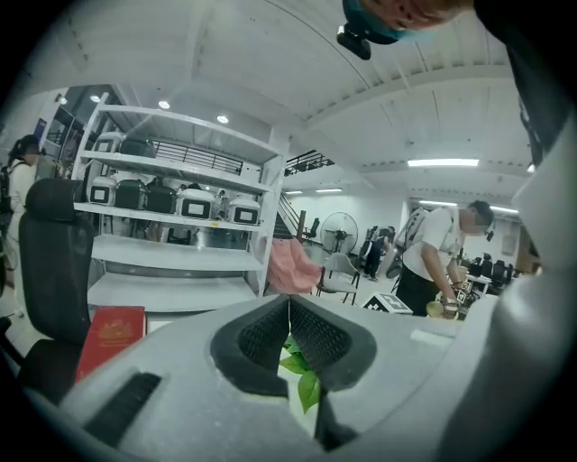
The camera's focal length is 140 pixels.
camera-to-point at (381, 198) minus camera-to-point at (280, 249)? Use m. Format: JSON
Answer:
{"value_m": 1.91}
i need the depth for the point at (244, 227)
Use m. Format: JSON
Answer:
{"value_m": 1.26}
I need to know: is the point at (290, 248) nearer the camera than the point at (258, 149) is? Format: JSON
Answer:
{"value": false}
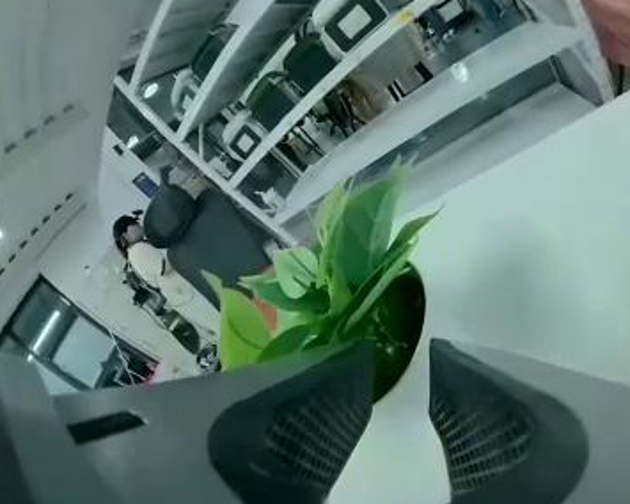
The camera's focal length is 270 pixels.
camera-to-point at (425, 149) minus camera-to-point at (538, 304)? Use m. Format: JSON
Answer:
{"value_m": 1.57}
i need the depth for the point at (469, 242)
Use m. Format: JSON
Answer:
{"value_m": 0.25}
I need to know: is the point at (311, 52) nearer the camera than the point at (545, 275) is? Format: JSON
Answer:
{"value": false}
